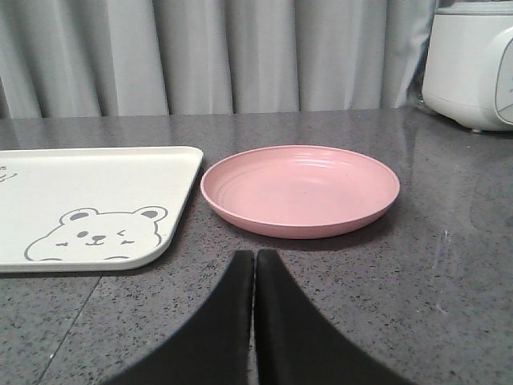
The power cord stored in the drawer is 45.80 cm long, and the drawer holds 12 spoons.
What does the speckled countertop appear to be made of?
Stone, such as granite
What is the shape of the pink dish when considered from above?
The pink dish appears to be round.
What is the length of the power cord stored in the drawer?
The power cord is 45.80 cm long.
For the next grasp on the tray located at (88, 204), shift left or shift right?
left
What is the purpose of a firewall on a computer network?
A firewall monitors network traffic and blocks connections that are not permitted.
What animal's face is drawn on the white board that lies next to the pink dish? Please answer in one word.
Bear
